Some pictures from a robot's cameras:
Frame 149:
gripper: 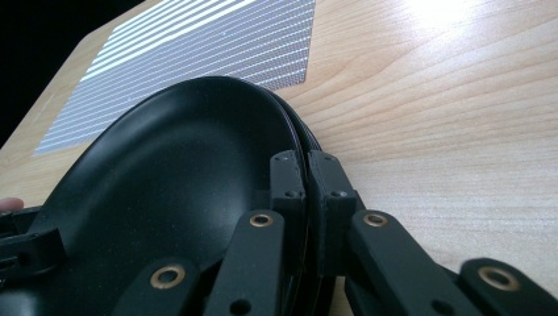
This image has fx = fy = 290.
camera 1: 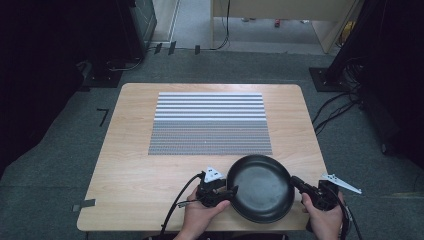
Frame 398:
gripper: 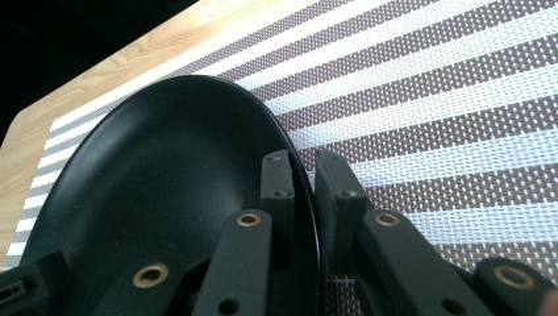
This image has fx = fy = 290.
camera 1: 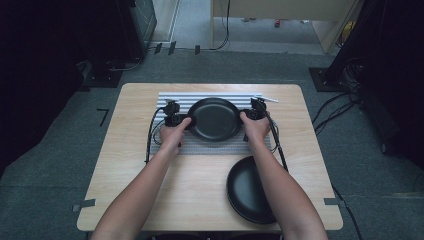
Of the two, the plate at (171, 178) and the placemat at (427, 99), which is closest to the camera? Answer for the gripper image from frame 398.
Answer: Comparing how far the plate at (171, 178) and the placemat at (427, 99) are from the camera, the nearer is the placemat.
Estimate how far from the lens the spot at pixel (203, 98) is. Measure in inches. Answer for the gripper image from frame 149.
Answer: From the lens, the spot at pixel (203, 98) is about 7.5 inches away.
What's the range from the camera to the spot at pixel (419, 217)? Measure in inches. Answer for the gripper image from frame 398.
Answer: Seen from the camera, the spot at pixel (419, 217) lies at a depth of 4.0 inches.
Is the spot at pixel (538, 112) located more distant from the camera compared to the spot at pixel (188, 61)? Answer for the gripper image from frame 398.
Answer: No.
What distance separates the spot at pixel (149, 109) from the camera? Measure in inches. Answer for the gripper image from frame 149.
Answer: The camera is separated from the spot at pixel (149, 109) by 8.3 inches.
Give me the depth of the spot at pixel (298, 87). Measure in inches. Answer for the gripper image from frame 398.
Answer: The spot at pixel (298, 87) has a depth from the camera of 5.9 inches.
